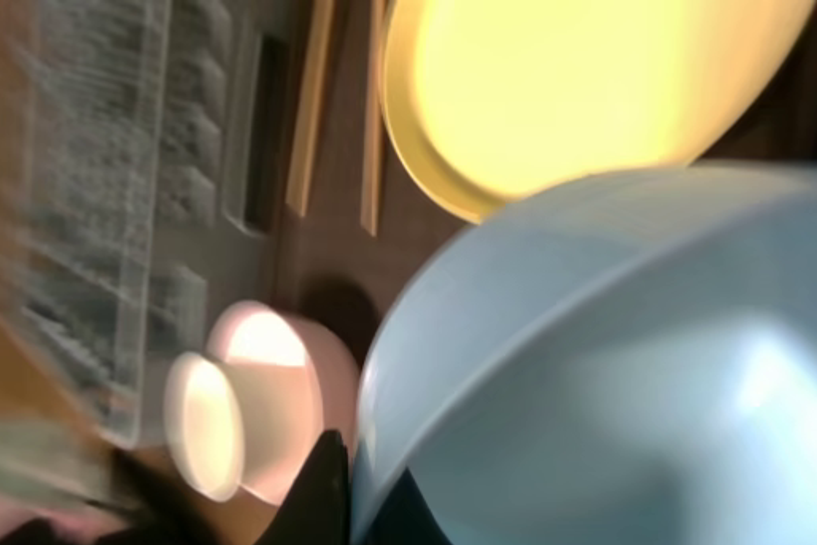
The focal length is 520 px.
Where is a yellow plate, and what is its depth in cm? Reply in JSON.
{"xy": [545, 92], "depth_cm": 23.5}
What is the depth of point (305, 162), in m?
0.365
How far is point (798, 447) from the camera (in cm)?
11.1
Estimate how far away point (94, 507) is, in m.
0.537
